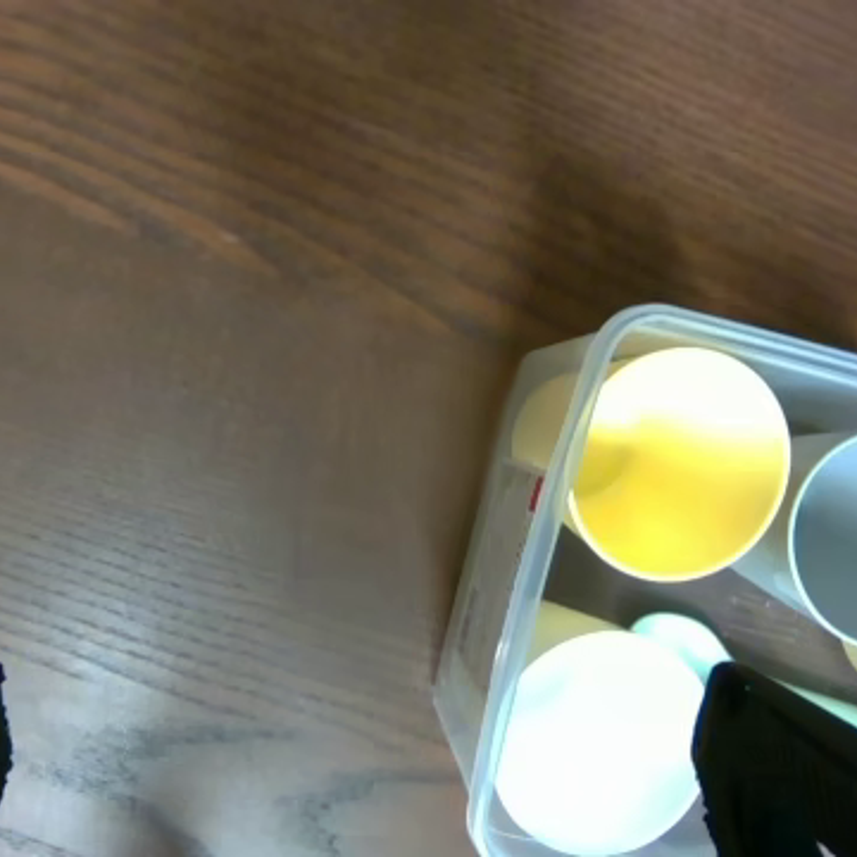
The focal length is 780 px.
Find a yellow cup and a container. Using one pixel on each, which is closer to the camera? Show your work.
Yellow cup: at (682, 472), depth ≈ 29.1 cm
Container: at (846, 393), depth ≈ 25.7 cm
Comparison: 25.7 < 29.1
Answer: container
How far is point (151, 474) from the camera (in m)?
0.315
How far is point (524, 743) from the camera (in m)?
0.247
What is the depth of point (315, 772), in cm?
33.2
